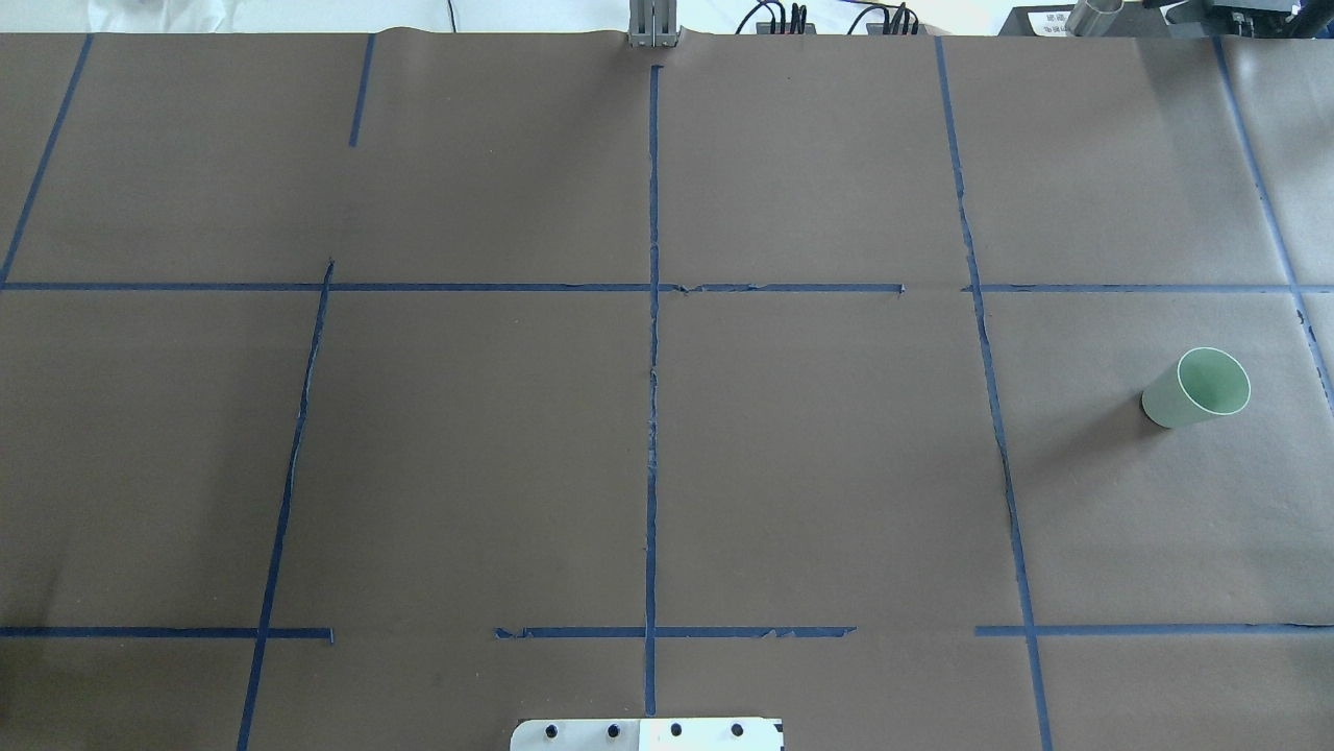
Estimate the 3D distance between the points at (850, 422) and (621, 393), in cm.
27.0
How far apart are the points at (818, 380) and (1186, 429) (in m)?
0.42
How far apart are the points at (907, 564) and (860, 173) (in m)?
0.51
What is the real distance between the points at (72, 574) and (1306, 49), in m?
1.71
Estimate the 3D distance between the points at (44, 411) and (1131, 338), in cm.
128.7
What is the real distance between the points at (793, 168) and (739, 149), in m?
0.08
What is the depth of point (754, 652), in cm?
75.2
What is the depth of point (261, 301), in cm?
89.0
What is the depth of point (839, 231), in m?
0.93
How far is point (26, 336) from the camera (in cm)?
86.3
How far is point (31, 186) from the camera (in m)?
0.94
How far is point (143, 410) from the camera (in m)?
0.83
